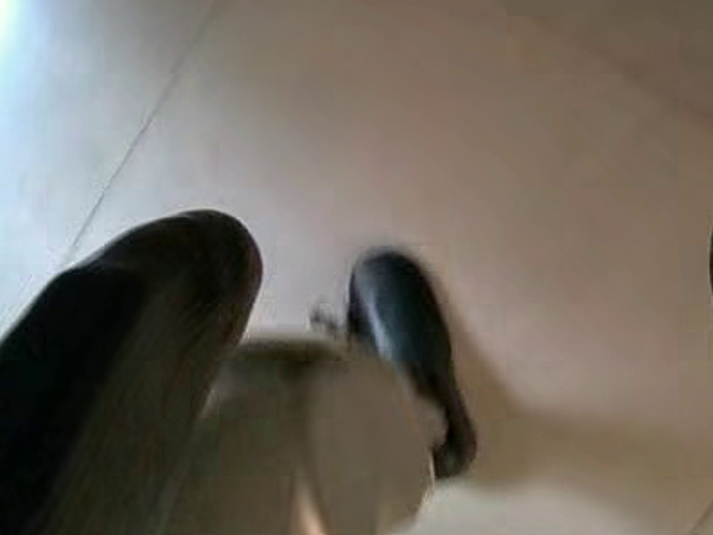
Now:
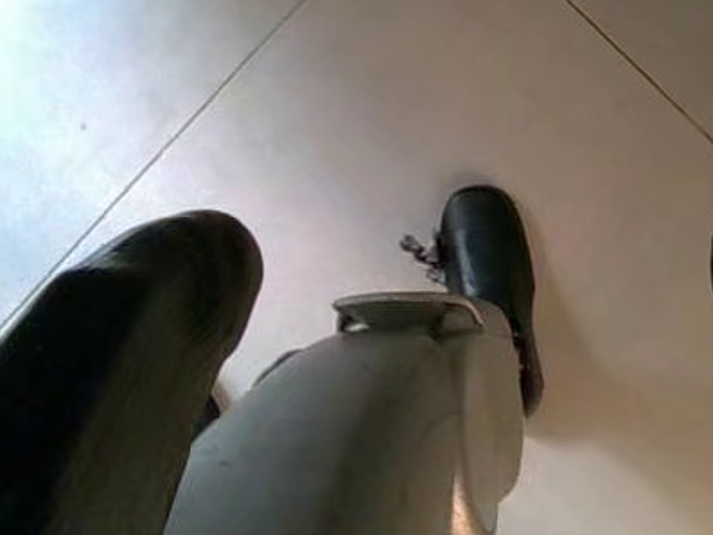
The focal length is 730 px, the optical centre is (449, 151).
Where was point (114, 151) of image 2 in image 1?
[54, 207]
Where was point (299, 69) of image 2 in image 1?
[217, 91]
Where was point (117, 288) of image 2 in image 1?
on the gripper
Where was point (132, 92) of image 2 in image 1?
[62, 146]
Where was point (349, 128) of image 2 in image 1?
[275, 137]
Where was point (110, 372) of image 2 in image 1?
on the gripper
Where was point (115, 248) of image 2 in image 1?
on the gripper
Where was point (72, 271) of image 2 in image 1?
on the gripper
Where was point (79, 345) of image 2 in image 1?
on the gripper
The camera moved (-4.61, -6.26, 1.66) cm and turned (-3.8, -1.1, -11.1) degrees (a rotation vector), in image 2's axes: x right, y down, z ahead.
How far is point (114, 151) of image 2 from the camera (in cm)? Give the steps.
In image 1: (54, 207)
Lens distortion: small
Without the rotation = (54, 207) rotated by (3.8, 1.1, 11.1) degrees = (73, 84)
Disparity in y = 84 - 151 = -67 px
Pixels from centre = 84 - 151 = -67 px
Depth = (focal length · move down - pixels from centre · move ahead) / disparity = (730 · (-6.26) - (-67) · 1.66) / (-67) = (-4569.8 - (-111.22)) / (-67) = -4458.58 / (-67) = 66.5 cm
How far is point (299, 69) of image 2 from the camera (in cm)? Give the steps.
In image 1: (217, 91)
Lens distortion: small
Without the rotation = (217, 91) rotated by (3.8, 1.1, 11.1) degrees = (251, 0)
Disparity in y = 0 - 69 = -69 px
Pixels from centre = 0 - 151 = -151 px
Depth = (focal length · move down - pixels from centre · move ahead) / disparity = (730 · (-6.26) - (-151) · 1.66) / (-69) = (-4569.8 - (-250.66)) / (-69) = -4319.14 / (-69) = 62.6 cm
